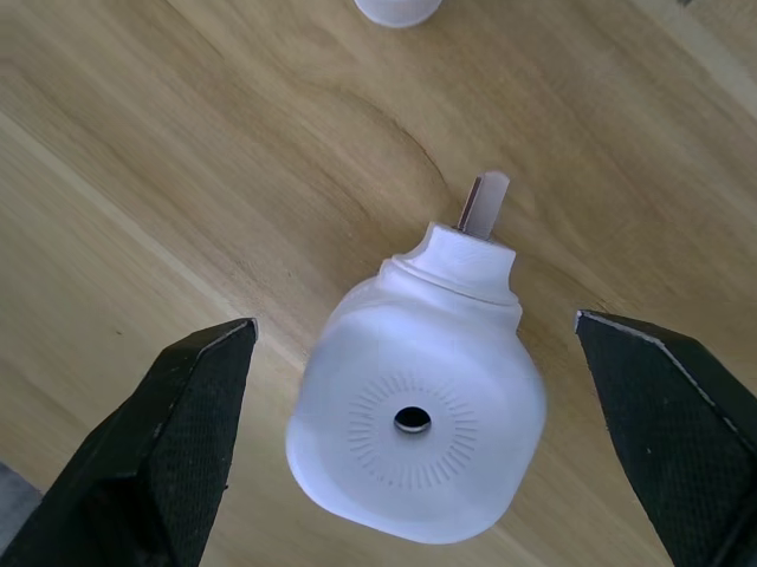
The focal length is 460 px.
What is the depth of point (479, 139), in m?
0.118
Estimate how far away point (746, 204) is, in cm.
11.9
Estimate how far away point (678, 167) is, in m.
0.118
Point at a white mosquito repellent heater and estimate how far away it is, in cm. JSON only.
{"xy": [416, 424], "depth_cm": 9.3}
